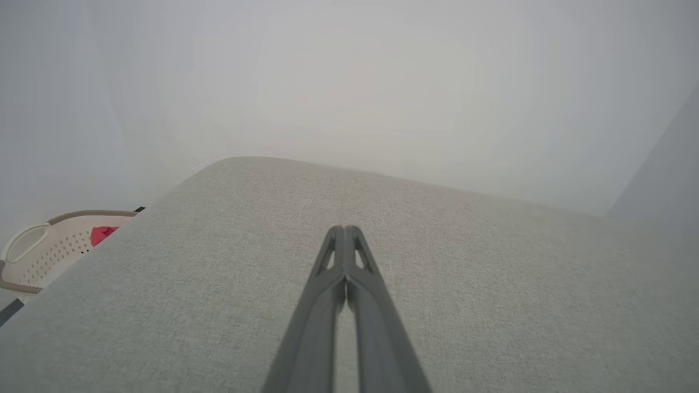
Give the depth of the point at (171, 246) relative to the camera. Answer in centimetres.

27.5 centimetres

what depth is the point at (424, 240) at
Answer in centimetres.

31.1 centimetres

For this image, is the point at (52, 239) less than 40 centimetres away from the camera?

no

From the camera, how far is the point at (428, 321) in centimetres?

23.1 centimetres

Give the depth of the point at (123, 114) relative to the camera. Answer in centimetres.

60.1 centimetres

